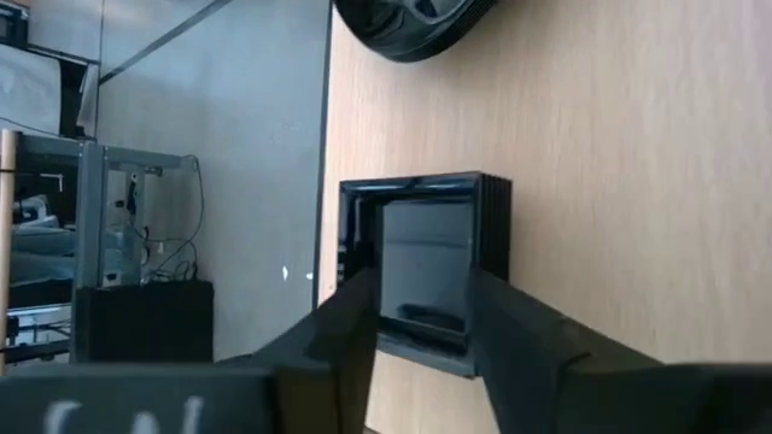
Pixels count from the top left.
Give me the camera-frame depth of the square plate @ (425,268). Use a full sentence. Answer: The distance between the lens and the square plate @ (425,268) is 13.0 centimeters.
